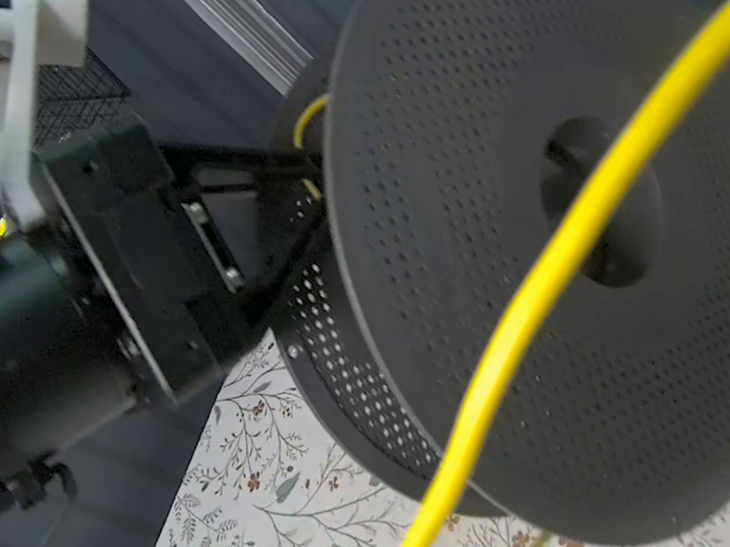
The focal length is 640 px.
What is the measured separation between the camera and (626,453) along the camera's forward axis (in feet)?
0.60

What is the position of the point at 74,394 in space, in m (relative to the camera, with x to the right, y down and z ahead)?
(-0.074, 0.029, 0.166)

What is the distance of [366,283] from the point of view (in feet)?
0.52

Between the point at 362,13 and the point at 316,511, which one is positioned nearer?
the point at 362,13

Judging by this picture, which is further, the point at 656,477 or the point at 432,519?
the point at 656,477

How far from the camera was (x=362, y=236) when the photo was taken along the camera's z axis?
161 millimetres

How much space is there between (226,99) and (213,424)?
38.3 cm

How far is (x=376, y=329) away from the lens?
15.8 cm

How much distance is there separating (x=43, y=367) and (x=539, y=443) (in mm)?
128

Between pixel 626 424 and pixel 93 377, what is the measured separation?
14.9 centimetres

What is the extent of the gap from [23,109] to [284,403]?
502 millimetres

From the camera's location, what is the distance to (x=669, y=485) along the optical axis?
0.620ft

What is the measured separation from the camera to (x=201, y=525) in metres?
0.65

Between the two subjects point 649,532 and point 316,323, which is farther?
point 316,323

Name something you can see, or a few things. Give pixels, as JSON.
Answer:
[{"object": "spool", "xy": [556, 203]}, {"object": "yellow cable", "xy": [566, 260]}]

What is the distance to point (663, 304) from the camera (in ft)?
0.67

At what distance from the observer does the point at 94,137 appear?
0.15 meters

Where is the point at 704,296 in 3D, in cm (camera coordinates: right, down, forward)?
(11.5, 0.7, 21.5)
